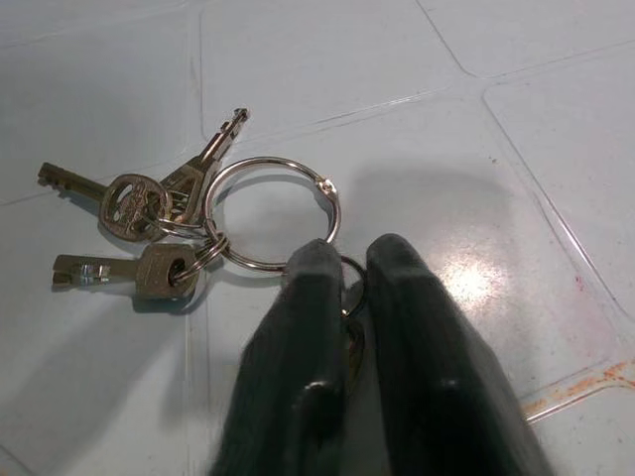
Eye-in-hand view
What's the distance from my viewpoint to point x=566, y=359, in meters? 0.093
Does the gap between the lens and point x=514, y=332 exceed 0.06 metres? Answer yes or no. yes
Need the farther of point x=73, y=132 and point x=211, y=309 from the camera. point x=73, y=132
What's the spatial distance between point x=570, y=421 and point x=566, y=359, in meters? 0.013
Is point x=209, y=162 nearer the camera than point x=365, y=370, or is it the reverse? point x=365, y=370
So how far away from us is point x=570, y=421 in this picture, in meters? 0.087
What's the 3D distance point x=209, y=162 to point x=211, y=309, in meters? 0.049
